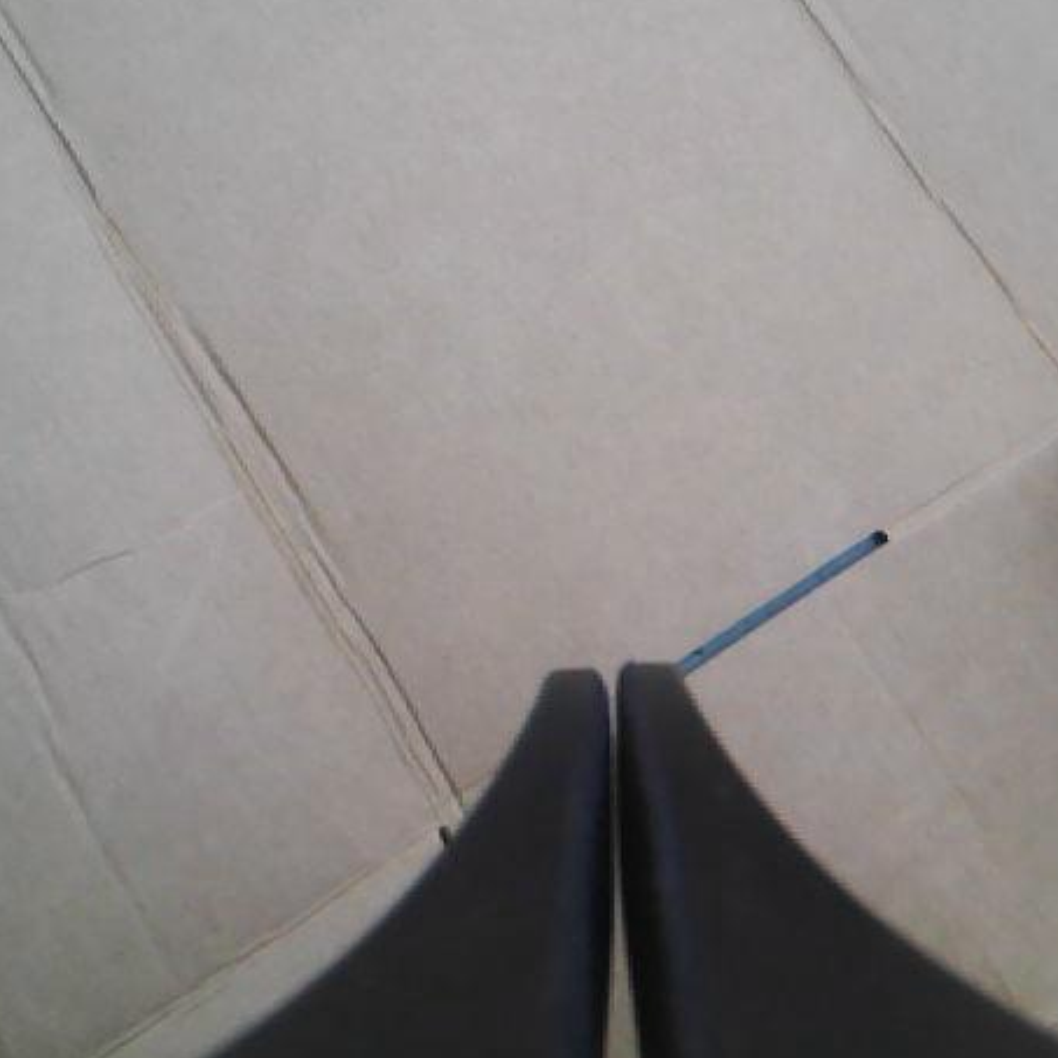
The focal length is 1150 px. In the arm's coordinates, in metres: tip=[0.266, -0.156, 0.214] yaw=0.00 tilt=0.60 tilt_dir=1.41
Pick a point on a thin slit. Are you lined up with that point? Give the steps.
Thin slit: pixel (785, 601)
Spot straight below the gripper: (542, 737)
Offset right in the picture ≈ 0.058 m
Offset up in the picture ≈ 0.030 m
Picture right, in the arm's axes = (cos(yaw), sin(yaw)) = (cos(0.00), sin(0.00)) = (1.000, 0.000)
Picture up, in the arm's axes = (-sin(yaw), cos(yaw)) = (0.000, 1.000)
Move = offset right × picture right + offset up × picture up = 0.058 × (1.000, 0.000) + 0.030 × (0.000, 1.000) = (0.058, 0.030) m
Target = tip + move = (0.266, -0.156) + (0.058, 0.030) = (0.324, -0.126) m
Distance to move = √(0.058² + 0.030²) = 0.065 m
Lined up (within 0.02 m)? 0.065 ≥ 0.02, so no
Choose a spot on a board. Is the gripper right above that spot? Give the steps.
Board: pixel (519, 297)
Spot straight below the gripper: (542, 737)
Offset right in the picture ≈ -0.004 m
Offset up in the picture ≈ 0.105 m
Picture right, in the arm's axes = (cos(yaw), sin(yaw)) = (cos(0.00), sin(0.00)) = (1.000, 0.000)
Picture up, in the arm's axes = (-sin(yaw), cos(yaw)) = (0.000, 1.000)
Move = offset right × picture right + offset up × picture up = -0.004 × (1.000, 0.000) + 0.105 × (0.000, 1.000) = (-0.004, 0.105) m
Target = tip + move = (0.266, -0.156) + (-0.004, 0.105) = (0.262, -0.051) m
Distance to move = √((-0.004)² + 0.105²) = 0.105 m
Lined up (within 0.02 m)? 0.105 ≥ 0.02, so no
